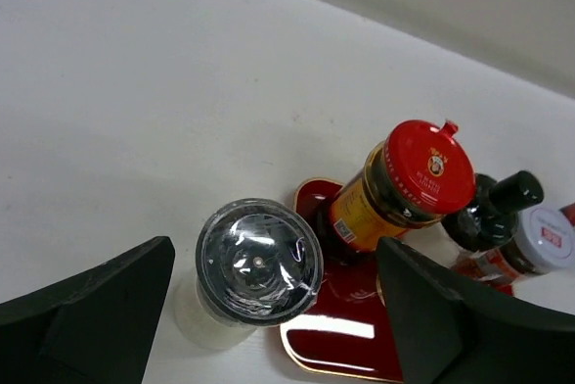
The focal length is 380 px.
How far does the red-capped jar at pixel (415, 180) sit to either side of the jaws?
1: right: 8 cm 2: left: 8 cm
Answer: 1: right: 8 cm
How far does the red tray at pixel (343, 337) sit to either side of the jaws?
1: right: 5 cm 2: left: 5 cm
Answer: 1: right: 5 cm
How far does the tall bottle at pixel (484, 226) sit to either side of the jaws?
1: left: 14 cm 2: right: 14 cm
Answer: 2: right: 14 cm
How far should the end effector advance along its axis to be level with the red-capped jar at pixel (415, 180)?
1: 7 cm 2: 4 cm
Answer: 1: 7 cm
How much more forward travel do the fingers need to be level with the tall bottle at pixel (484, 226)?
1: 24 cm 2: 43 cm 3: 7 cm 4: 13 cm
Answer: 3: 7 cm
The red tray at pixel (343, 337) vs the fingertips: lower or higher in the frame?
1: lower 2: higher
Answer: 1: lower
